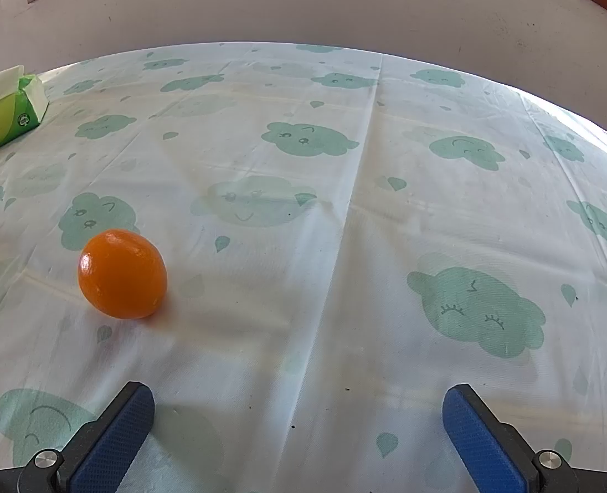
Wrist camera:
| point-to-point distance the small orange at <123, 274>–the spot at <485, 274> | 15.9 cm |
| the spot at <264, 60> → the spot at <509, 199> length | 30.7 cm |
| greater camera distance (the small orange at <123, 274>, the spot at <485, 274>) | The spot at <485, 274> |
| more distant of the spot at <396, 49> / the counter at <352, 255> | The spot at <396, 49> |
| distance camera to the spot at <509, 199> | 19.3 cm |
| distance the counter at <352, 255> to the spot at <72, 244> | 15.0 cm |
